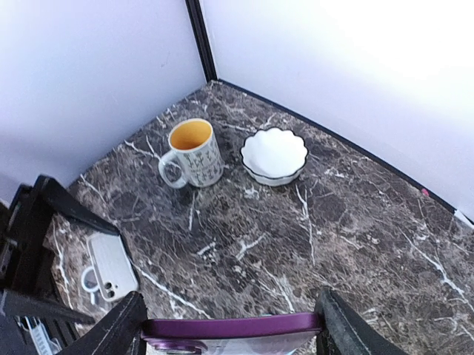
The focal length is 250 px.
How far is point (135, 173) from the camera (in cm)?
59.8
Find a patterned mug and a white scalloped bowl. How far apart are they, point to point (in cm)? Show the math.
Patterned mug: at (191, 140), depth ≈ 51.6 cm
White scalloped bowl: at (274, 154), depth ≈ 54.8 cm
Gap across the image ≈ 17.8 cm
Depth gap = 54.8 - 51.6 = 3.2 cm
Total distance = √(gap across the image² + depth gap²) = √(17.8² + 3.2²) = 18.1 cm
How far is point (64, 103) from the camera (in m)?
0.542
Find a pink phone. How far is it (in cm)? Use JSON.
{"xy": [272, 334], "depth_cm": 7.8}
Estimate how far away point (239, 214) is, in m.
0.487
